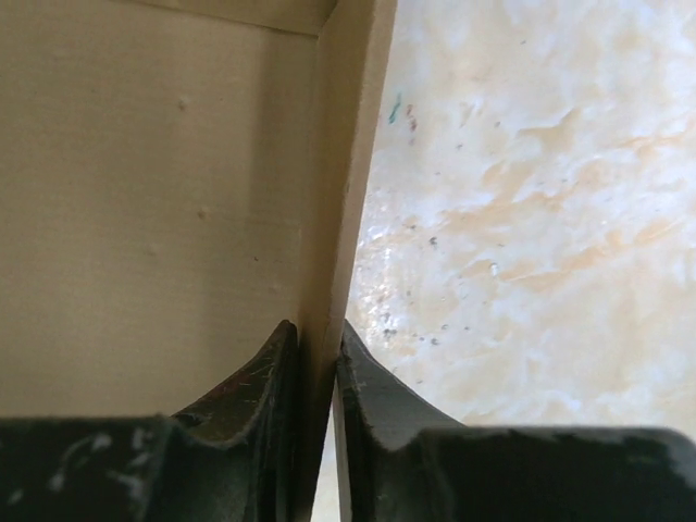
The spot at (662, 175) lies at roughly 0.208 meters from the camera.
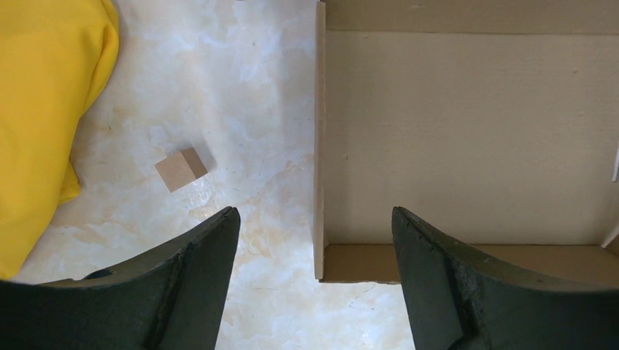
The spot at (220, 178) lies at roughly 0.266 meters from the camera.
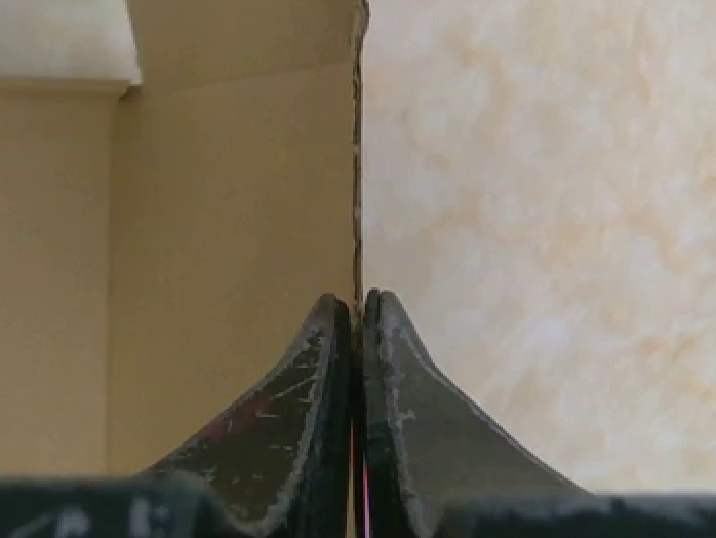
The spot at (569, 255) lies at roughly 0.491 meters from the camera.
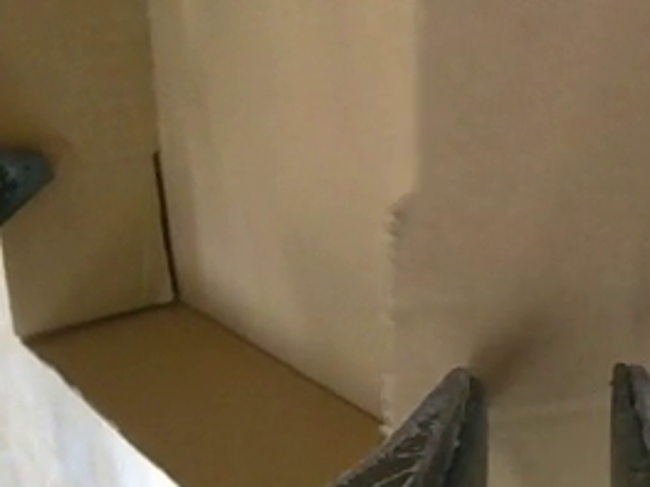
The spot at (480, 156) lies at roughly 0.151 meters from the camera.
